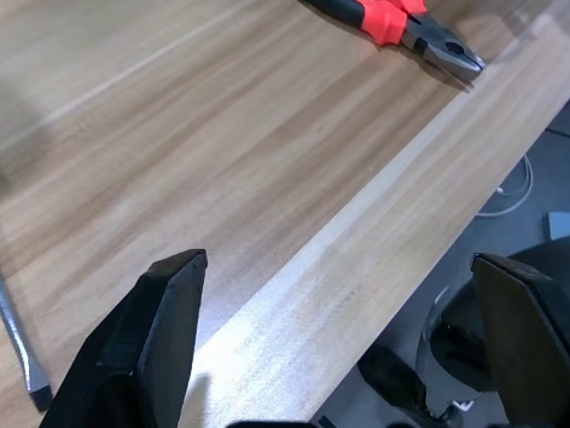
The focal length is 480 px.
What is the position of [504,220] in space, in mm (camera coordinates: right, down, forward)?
(434, 13, 925)

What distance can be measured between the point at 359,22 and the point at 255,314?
19.8 centimetres

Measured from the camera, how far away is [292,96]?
0.27 metres

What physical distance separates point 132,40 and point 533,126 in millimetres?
238

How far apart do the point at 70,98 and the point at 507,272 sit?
0.752ft

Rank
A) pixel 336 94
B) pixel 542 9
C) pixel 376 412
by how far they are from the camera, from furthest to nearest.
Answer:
pixel 376 412, pixel 542 9, pixel 336 94

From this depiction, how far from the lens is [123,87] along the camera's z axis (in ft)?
0.85

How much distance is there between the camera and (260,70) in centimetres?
27.7

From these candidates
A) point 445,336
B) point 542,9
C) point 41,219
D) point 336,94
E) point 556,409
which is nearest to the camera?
point 556,409

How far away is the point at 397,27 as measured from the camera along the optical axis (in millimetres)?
295

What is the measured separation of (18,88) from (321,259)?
177 millimetres

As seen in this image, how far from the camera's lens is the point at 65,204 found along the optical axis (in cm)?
22.1

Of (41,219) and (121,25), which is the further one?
(121,25)

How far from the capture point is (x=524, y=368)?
90mm

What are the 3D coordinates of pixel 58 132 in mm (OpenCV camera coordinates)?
(-111, -40, 241)

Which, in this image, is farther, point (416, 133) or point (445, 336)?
point (445, 336)

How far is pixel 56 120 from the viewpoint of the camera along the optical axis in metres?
0.24

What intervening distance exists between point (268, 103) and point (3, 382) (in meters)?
0.18

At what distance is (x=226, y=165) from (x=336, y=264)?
7.4cm

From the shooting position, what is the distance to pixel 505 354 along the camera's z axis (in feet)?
0.33

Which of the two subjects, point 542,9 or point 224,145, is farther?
point 542,9

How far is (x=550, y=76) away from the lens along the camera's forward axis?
30.6 cm

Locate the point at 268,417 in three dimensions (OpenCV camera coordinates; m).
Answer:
(-0.006, 0.079, 0.180)
